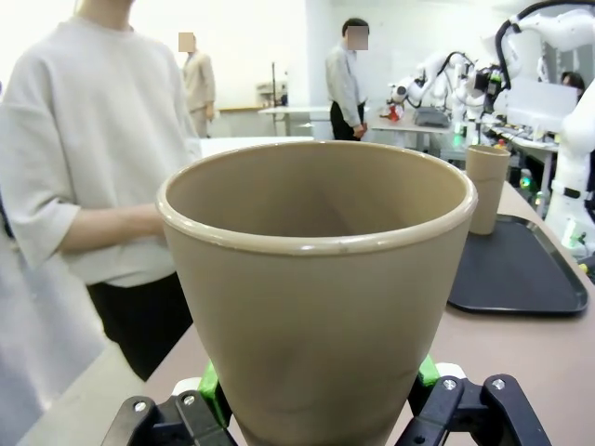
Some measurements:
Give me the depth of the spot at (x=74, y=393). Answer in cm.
119.6
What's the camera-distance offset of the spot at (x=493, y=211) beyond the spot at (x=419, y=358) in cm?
47.5
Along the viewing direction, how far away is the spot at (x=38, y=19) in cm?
219.3
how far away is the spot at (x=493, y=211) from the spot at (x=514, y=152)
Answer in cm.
196.5
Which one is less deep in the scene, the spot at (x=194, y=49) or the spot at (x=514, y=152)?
spot at (x=514, y=152)
